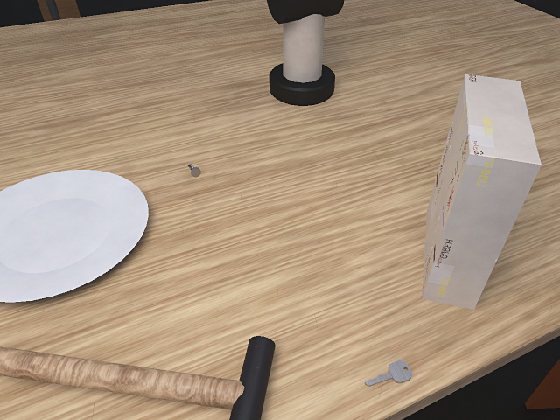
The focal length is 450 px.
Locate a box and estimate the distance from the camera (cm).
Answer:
[478, 189], 39.0 cm

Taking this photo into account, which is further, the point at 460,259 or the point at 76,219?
the point at 76,219

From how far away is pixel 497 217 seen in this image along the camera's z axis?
40.4cm

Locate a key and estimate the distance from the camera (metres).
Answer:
(393, 374), 0.434 metres

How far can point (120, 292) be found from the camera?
51.7 centimetres

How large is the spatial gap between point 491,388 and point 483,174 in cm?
98.2

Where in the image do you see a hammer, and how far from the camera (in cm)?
[140,378], 41.4 cm

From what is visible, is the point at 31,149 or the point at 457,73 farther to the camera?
the point at 457,73

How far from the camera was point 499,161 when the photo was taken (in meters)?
0.367

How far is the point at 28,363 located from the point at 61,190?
279 mm

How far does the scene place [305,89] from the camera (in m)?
0.803

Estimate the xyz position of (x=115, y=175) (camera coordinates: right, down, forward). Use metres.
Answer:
(-0.231, -0.049, 0.652)

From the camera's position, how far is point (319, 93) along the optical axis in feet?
2.671

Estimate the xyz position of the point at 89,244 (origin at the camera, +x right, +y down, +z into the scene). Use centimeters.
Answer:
(-23.3, 4.2, 56.7)

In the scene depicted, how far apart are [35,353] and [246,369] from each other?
0.199m

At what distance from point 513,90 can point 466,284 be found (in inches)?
8.08

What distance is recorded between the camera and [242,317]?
1.608 ft

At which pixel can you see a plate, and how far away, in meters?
[45,235], 0.580 meters

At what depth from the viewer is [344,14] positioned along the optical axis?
118.2cm

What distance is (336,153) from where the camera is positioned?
0.715 m

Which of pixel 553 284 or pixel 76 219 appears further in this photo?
pixel 76 219
